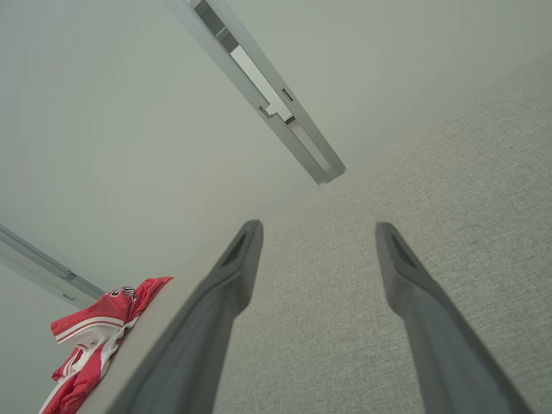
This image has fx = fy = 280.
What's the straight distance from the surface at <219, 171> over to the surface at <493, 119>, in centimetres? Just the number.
66.9
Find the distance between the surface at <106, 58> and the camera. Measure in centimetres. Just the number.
70.0
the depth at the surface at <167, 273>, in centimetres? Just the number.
109.2
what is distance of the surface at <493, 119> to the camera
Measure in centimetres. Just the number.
29.4
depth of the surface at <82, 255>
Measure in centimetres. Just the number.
109.2
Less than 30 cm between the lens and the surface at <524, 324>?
Yes.
